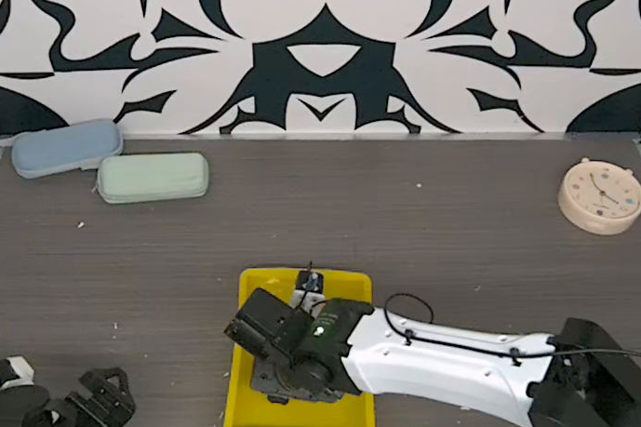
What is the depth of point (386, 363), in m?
0.598
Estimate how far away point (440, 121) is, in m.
1.269
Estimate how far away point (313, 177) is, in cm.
119.5
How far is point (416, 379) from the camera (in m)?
0.592
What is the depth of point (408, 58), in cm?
116.0
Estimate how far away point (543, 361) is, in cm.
52.1
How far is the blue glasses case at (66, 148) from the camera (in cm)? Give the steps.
Edges: (10, 159), (121, 136)
Actual span: about 18.4 cm
Span in pixels = sqrt((121 - 10)^2 + (159 - 136)^2) = 113 px
Focal length: about 710 px
Distance from the camera = focal length * actual span / span in pixels = 710 * 18.4 / 113 = 115.6 cm
